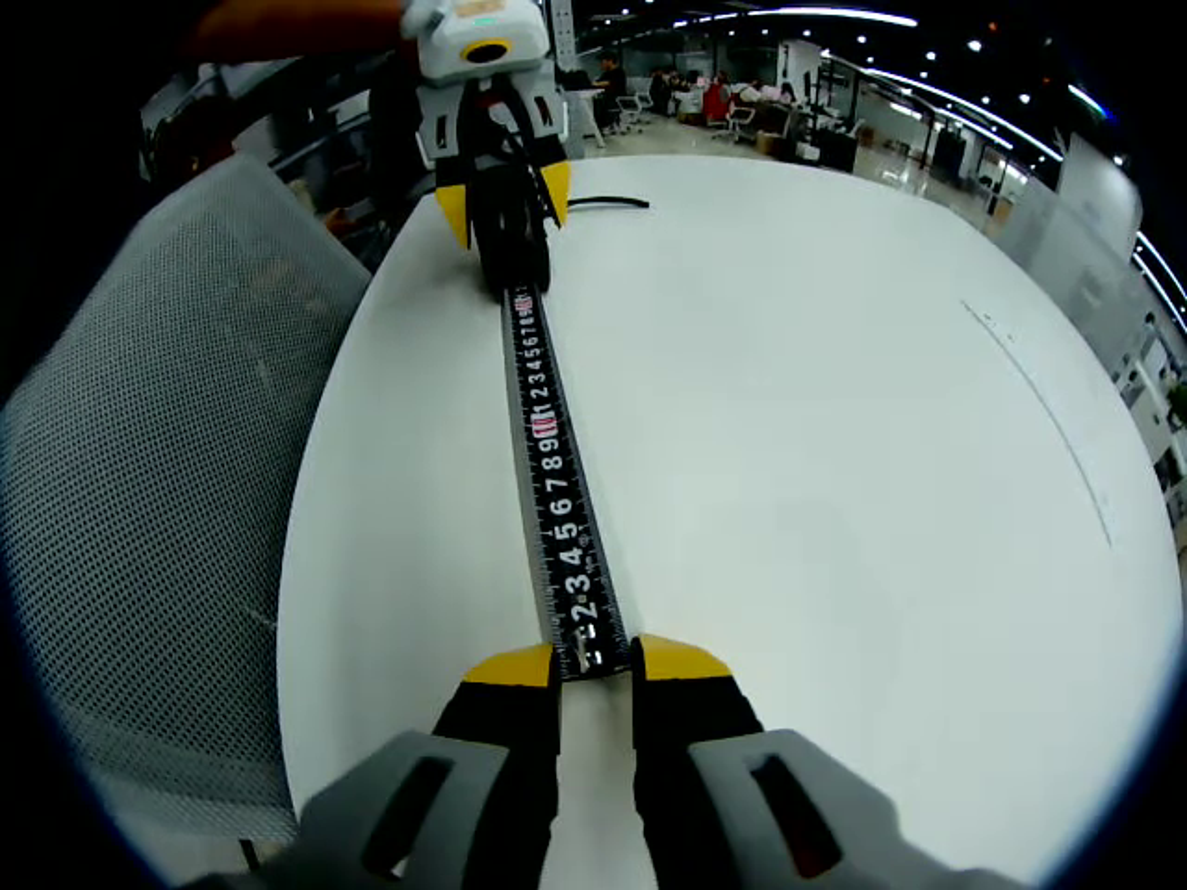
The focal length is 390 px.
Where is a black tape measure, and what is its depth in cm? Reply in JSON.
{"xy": [570, 573], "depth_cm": 12.7}
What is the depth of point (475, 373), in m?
0.21
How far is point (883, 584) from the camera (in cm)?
12.7
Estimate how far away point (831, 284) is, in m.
0.25
